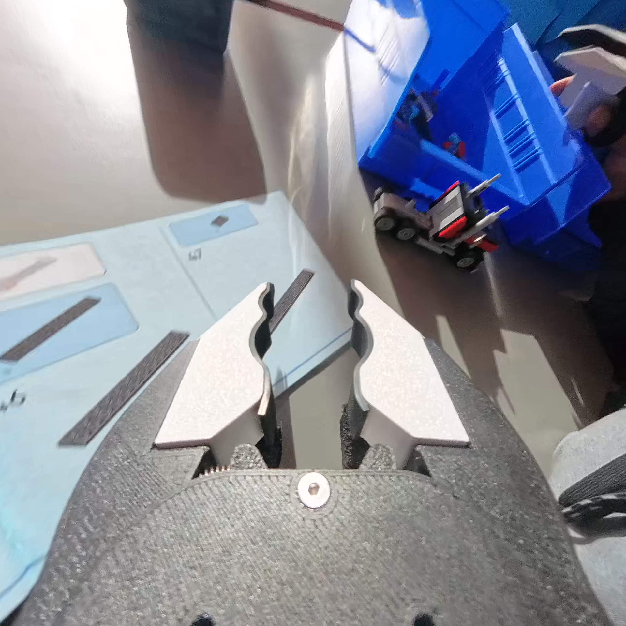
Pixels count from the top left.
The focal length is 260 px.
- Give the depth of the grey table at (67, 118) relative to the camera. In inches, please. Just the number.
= 6.1
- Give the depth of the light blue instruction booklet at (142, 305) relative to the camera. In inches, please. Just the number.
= 5.4
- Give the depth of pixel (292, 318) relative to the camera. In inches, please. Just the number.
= 6.9
